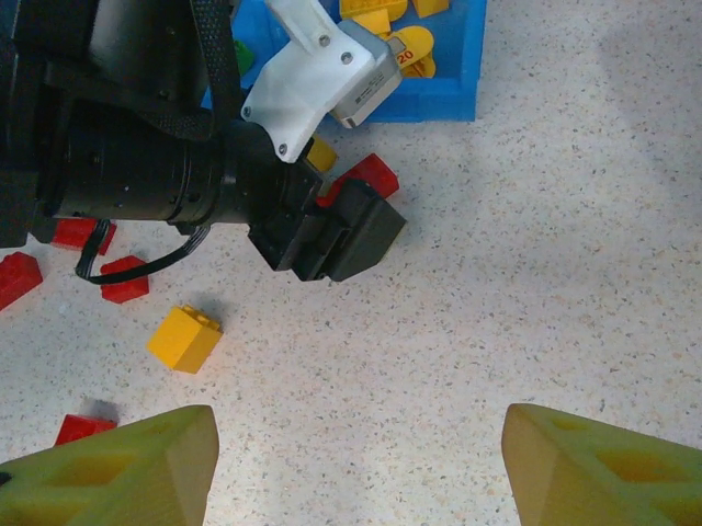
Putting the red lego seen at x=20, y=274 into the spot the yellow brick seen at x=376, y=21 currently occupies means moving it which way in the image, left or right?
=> right
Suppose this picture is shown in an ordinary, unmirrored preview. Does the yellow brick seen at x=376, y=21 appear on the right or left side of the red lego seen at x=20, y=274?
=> right
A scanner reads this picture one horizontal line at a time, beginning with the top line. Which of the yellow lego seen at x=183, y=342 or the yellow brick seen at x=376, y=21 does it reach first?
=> the yellow brick
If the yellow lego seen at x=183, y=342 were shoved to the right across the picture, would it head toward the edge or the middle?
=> the middle
